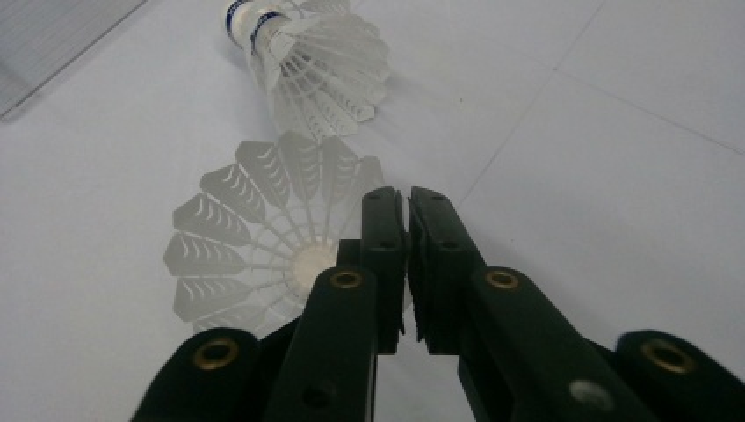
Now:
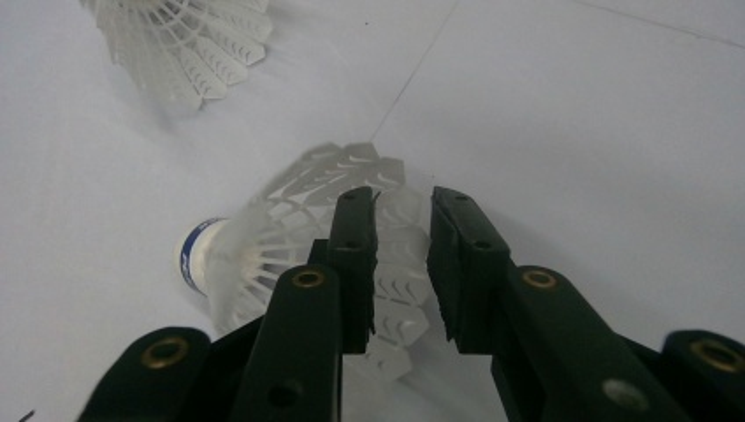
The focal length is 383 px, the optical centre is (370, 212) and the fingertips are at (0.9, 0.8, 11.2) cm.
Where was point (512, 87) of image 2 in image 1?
[579, 172]
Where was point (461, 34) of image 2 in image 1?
[540, 121]
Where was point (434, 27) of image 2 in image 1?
[518, 112]
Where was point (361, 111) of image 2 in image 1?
[453, 177]
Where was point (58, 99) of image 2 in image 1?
[191, 126]
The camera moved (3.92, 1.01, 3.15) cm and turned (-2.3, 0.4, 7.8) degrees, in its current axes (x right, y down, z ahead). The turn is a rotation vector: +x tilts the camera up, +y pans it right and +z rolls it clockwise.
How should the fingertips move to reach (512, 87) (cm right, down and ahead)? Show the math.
Same point in image 1: (579, 172)
Lens distortion: small
Without the rotation = (579, 172) rotated by (2.3, -0.4, -7.8) degrees = (568, 129)
Shift in x = 568 - 512 = 56 px
Pixels from centre = 568 - 370 = 198 px
Depth = (focal length * move right - pixels from centre * move ahead) / shift = (383 * 3.92 - 198 * 3.15) / 56 = (1501.36 - 623.7) / 56 = 877.66 / 56 = 15.7 cm
Right of the camera = (x - centre x) * depth / focal length = (512 - 370) * 15.7 / 383 = 5.8 cm
Down from the camera = (y - centre y) * depth / focal length = (87 - 212) * 15.7 / 383 = -5.1 cm
Offset = (right, down, depth) - fingertips = (5.8, -5.1, 15.7) - (0.9, 0.8, 11.2) = (4.9, -5.9, 4.5) cm
Between the fingers? no
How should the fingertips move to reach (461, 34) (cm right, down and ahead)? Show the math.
Same point in image 1: (540, 121)
Lens distortion: small
Without the rotation = (540, 121) rotated by (2.3, -0.4, -7.8) degrees = (524, 83)
Shift in x = 524 - 461 = 63 px
Pixels from centre = 524 - 370 = 154 px
Depth = (focal length * move right - pixels from centre * move ahead) / shift = (383 * 3.92 - 154 * 3.15) / 63 = (1501.36 - 485.1) / 63 = 1016.26 / 63 = 16.1 cm
Right of the camera = (x - centre x) * depth / focal length = (461 - 370) * 16.1 / 383 = 3.8 cm
Down from the camera = (y - centre y) * depth / focal length = (34 - 212) * 16.1 / 383 = -7.5 cm
Offset = (right, down, depth) - fingertips = (3.8, -7.5, 16.1) - (0.9, 0.8, 11.2) = (2.9, -8.3, 4.9) cm
Between the fingers? no
